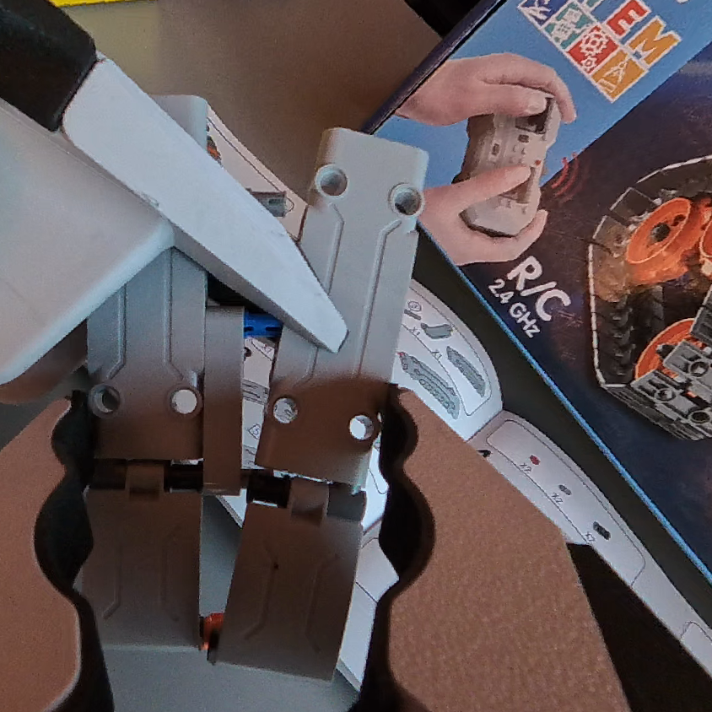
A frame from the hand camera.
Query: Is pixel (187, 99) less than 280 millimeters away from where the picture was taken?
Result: yes
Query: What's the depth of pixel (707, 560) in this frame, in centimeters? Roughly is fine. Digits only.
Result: 23
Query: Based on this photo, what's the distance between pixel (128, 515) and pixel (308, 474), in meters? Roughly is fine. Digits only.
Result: 0.04
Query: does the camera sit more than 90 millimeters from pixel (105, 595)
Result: yes
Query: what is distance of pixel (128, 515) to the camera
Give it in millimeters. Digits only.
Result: 128
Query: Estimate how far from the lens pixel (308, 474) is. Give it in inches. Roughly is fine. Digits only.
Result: 5
